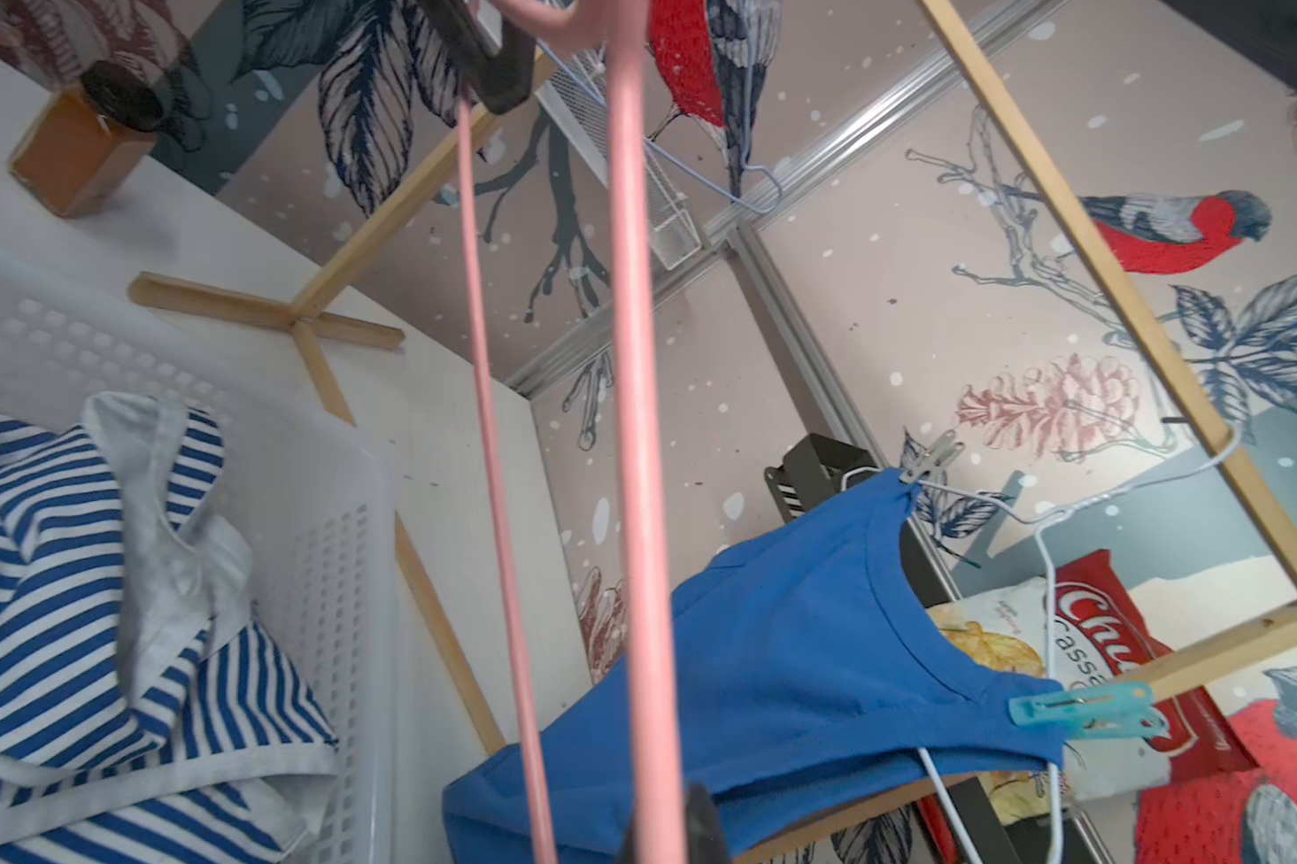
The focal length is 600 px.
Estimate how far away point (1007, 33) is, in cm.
75.7
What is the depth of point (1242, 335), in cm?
56.5
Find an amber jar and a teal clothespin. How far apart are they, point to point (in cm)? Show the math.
Amber jar: pixel (88, 142), depth ≈ 41.7 cm
Teal clothespin: pixel (1108, 710), depth ≈ 26.3 cm
Difference across the image ≈ 67.9 cm
Depth difference = 41.7 - 26.3 = 15.4 cm
Distance = sqrt(difference across the image^2 + depth difference^2) = sqrt(67.9^2 + 15.4^2) = 69.6 cm
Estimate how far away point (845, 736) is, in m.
0.319
